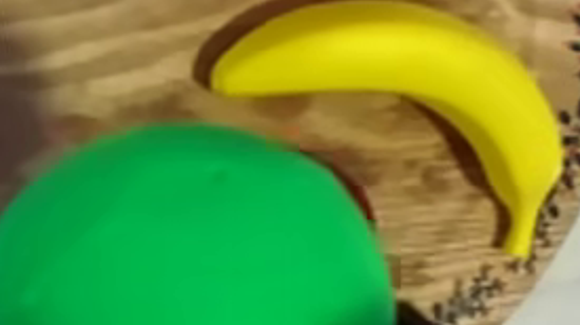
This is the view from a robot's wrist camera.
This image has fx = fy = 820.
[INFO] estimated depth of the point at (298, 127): 12 inches
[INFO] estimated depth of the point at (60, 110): 11 inches
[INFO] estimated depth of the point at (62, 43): 11 inches
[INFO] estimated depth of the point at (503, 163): 12 inches
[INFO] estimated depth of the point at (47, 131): 11 inches
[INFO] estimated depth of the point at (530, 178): 12 inches
